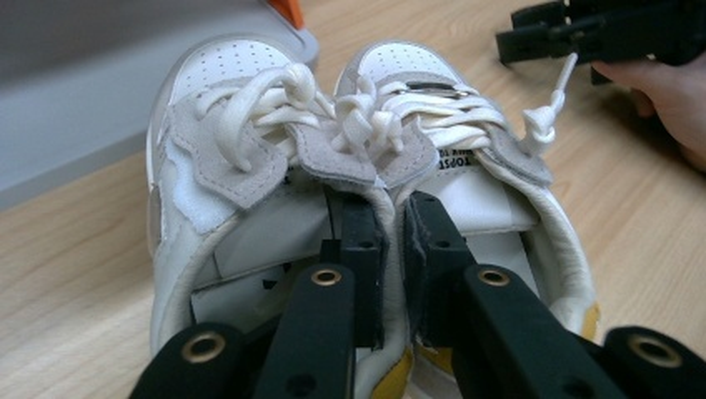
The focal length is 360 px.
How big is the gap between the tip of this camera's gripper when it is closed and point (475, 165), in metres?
0.035

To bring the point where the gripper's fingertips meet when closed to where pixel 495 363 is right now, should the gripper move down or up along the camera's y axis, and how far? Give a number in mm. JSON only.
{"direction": "down", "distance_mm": 18}

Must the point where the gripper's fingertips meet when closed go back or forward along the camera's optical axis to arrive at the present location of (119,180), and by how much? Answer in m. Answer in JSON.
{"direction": "forward", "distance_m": 0.076}

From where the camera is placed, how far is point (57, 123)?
0.630 feet

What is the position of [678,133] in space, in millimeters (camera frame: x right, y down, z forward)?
(230, -47, 254)

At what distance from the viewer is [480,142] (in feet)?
0.361

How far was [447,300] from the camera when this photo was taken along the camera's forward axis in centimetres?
7.7

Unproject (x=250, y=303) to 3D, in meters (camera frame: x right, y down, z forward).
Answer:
(-0.027, 0.027, 0.095)

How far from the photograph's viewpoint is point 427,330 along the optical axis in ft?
0.256

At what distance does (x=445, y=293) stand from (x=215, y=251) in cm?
5.7

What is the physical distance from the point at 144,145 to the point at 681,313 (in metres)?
0.321

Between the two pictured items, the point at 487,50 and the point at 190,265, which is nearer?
the point at 190,265

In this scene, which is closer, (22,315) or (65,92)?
(22,315)

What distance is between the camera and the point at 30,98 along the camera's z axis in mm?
197

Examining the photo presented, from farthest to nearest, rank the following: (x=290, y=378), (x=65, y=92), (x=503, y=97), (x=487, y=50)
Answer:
1. (x=487, y=50)
2. (x=503, y=97)
3. (x=65, y=92)
4. (x=290, y=378)

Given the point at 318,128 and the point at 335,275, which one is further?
the point at 318,128

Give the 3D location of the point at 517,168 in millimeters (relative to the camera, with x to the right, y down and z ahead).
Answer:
(48, -9, 105)

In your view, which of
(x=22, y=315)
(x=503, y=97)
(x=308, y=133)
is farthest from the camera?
(x=503, y=97)

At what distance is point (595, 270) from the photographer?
0.693ft

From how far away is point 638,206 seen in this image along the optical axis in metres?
0.243

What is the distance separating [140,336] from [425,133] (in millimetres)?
146

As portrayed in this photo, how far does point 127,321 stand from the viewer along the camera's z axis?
0.158 metres

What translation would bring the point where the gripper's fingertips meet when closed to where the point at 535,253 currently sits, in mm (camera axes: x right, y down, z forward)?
(49, 10, 3)

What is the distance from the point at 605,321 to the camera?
19.6cm

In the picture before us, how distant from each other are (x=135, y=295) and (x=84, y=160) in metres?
0.078

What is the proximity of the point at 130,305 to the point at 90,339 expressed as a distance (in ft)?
0.063

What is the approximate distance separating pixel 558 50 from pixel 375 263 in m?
0.256
